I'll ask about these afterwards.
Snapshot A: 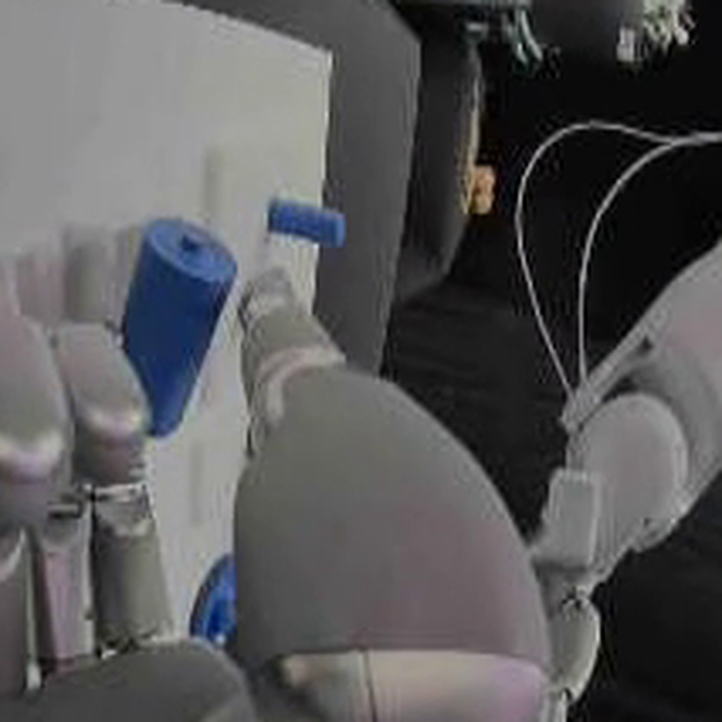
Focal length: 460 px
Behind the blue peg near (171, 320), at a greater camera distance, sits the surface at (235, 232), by 82 millimetres.
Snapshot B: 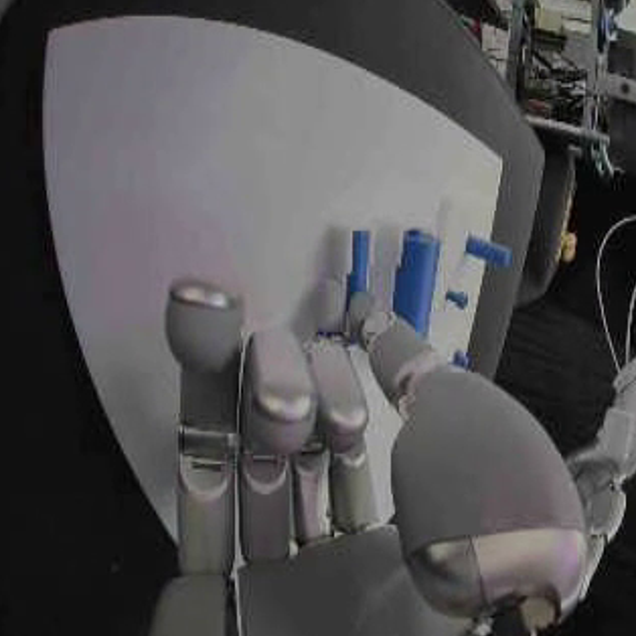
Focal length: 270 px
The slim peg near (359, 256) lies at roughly 132 millimetres from the camera.
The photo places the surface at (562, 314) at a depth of 2182 millimetres.
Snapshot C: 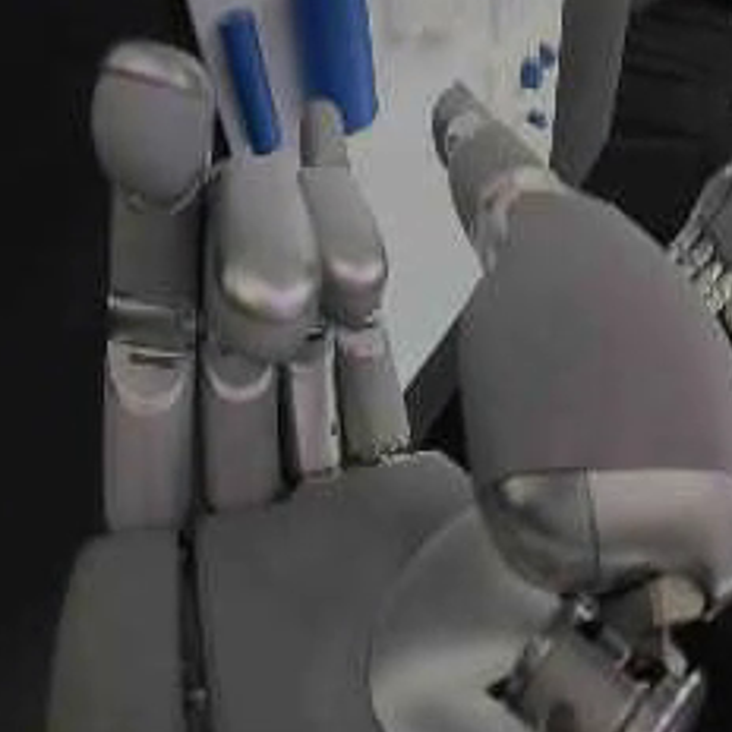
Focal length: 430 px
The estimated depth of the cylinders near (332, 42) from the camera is 153 millimetres.
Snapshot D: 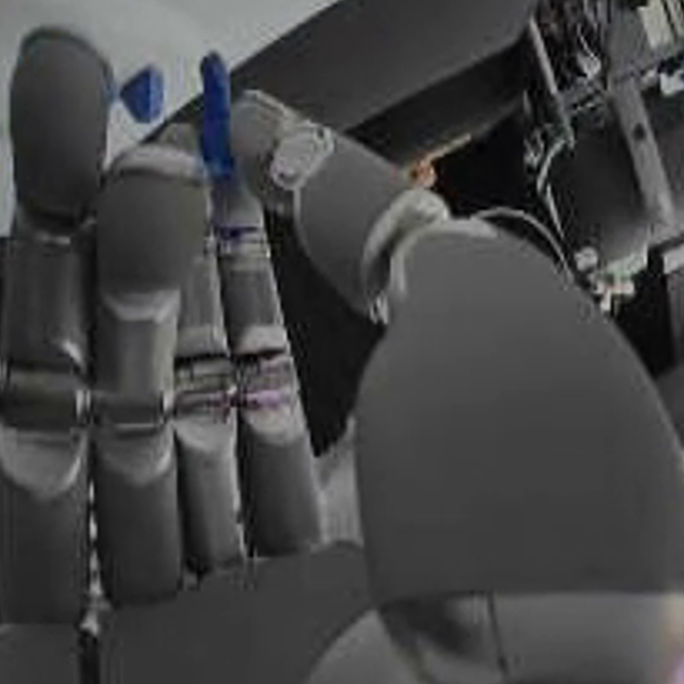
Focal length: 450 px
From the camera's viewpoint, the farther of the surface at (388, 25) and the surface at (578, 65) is the surface at (578, 65).
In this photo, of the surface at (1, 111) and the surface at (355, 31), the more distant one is the surface at (355, 31).
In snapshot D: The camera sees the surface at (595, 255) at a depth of 1207 millimetres.
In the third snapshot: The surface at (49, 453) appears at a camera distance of 180 millimetres.
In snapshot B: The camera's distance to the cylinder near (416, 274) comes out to 151 millimetres.
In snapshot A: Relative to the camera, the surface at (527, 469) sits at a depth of 1910 millimetres.
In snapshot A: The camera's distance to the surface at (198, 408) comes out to 225 millimetres.
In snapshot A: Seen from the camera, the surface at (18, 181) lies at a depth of 103 millimetres.
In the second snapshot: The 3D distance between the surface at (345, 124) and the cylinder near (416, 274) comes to 77 millimetres.
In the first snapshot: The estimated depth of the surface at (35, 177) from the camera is 109 millimetres.
